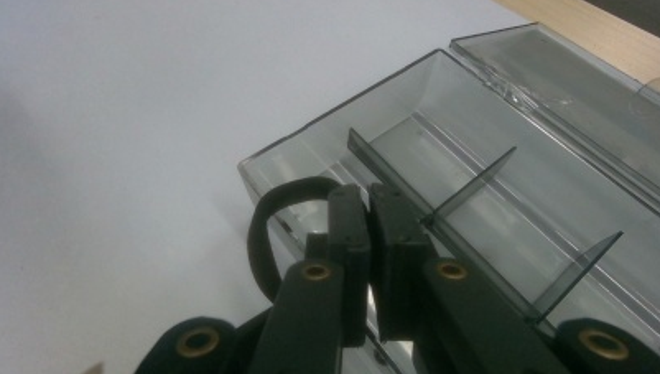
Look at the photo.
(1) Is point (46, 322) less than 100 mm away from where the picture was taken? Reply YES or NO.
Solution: NO
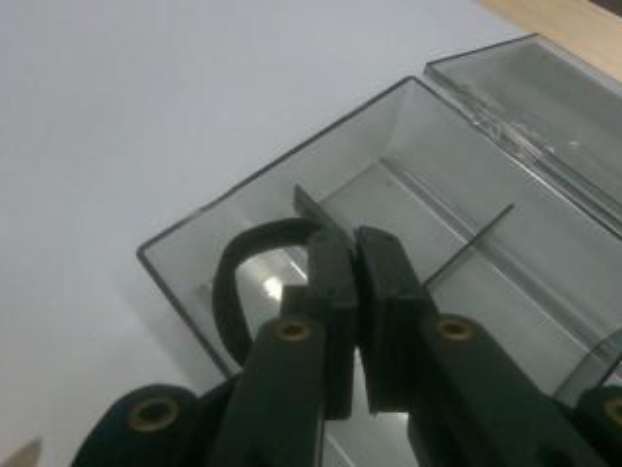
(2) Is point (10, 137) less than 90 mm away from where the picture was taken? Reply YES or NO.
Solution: NO
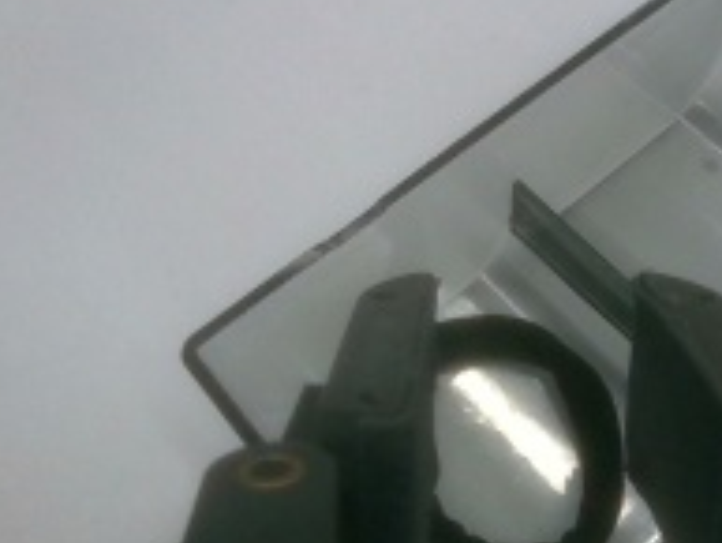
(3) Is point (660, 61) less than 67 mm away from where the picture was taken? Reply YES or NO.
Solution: NO
